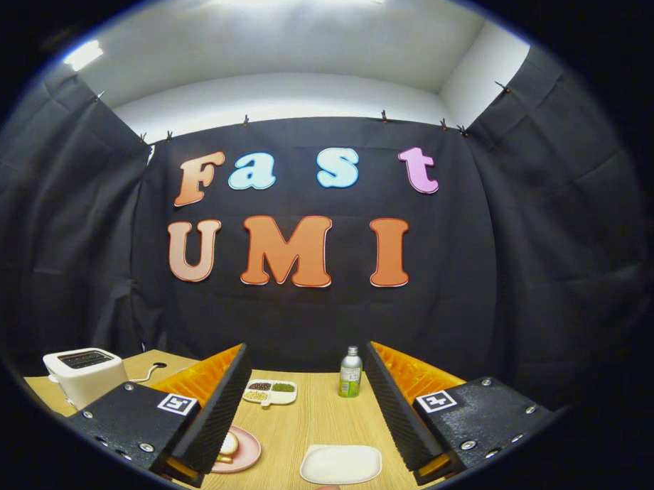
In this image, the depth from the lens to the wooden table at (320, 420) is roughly 41.2 centimeters.
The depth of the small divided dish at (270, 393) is 53.3 centimeters.
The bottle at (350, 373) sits 53.4 centimeters from the camera.
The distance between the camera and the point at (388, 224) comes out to 97.6 centimeters.
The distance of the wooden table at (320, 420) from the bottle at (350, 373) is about 17.2 centimeters.
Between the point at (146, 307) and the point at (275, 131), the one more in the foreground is the point at (146, 307).
